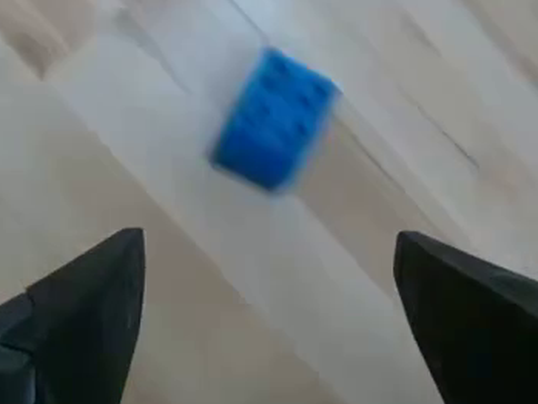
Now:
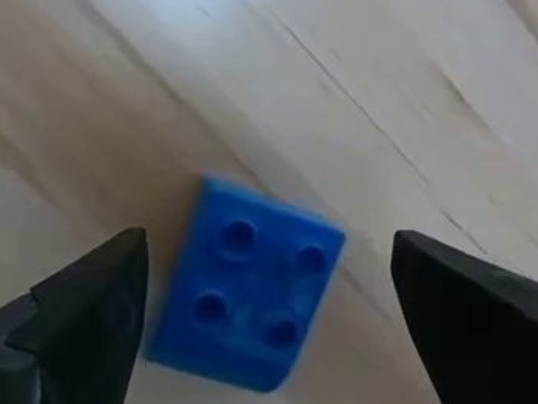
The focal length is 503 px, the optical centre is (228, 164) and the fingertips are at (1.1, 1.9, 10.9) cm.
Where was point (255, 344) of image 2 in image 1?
[277, 141]
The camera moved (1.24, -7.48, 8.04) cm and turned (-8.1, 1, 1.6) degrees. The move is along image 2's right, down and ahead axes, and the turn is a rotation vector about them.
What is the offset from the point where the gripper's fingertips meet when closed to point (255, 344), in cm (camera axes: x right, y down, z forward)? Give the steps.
Match in image 1: (277, 141)
Lens distortion: small
Without the rotation = (277, 141) rotated by (8.1, -1, -1.6) degrees = (267, 68)
Disparity in y = 68 - 344 = -276 px
Pixels from centre = 68 - 164 = -96 px
Depth = (focal length * move down - pixels from centre * move ahead) / disparity = (503 * (-7.48) - (-96) * 8.04) / (-276) = (-3762.44 - (-771.84)) / (-276) = -2990.6 / (-276) = 10.8 cm
Right of the camera = (x - centre x) * depth / focal length = (255 - 228) * 10.8 / 503 = 0.6 cm
Down from the camera = (y - centre y) * depth / focal length = (344 - 164) * 10.8 / 503 = 3.9 cm
From the fingertips = (right, down, depth) - fingertips = (0.6, 3.9, 10.8) - (1.1, 1.9, 10.9) = (-0.5, 2.0, -0.1) cm
If I closed now, would that point be between the fingertips? no
